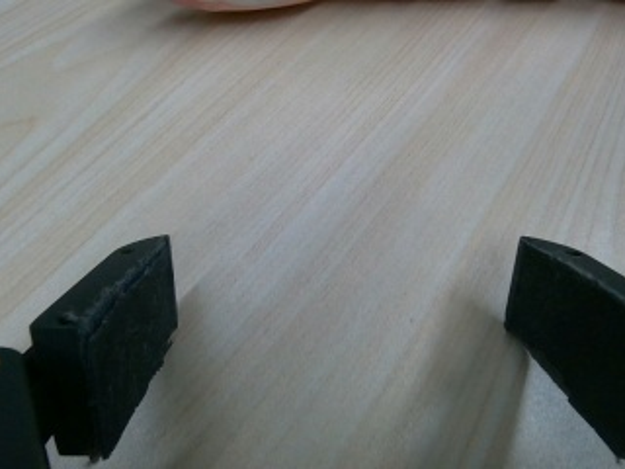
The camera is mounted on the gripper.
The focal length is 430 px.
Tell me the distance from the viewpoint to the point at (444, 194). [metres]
about 0.124m

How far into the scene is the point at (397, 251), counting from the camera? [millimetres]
about 115mm

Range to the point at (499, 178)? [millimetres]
about 126mm

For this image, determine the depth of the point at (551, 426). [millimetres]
about 96mm

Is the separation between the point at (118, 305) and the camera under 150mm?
yes

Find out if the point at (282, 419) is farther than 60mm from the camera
yes

